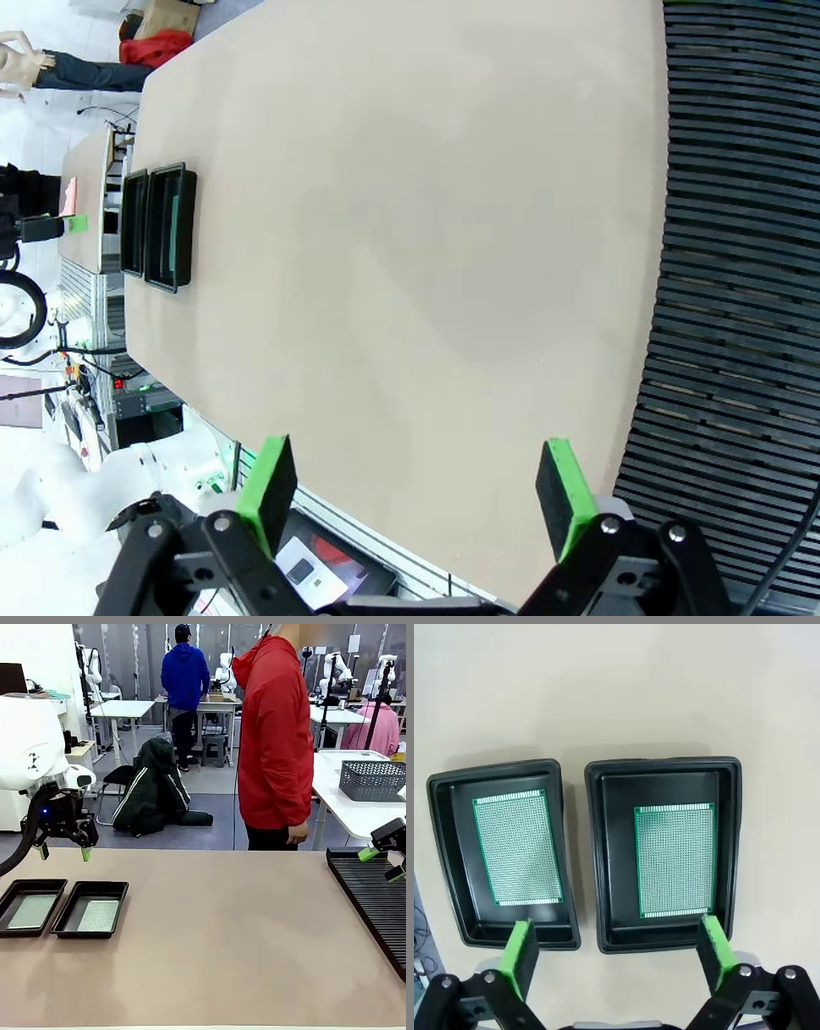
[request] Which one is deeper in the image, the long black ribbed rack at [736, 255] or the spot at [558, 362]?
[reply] The spot at [558, 362]
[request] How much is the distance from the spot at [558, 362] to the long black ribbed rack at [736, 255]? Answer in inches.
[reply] 5.6 in
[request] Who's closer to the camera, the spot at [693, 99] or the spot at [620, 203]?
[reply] The spot at [693, 99]
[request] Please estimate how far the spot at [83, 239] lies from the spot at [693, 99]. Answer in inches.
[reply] 83.9 in
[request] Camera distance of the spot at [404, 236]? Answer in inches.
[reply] 14.9 in
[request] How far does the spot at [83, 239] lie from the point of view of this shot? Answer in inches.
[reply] 63.6 in
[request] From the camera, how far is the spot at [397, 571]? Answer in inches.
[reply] 24.1 in
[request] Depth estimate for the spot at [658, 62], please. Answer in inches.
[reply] 9.3 in
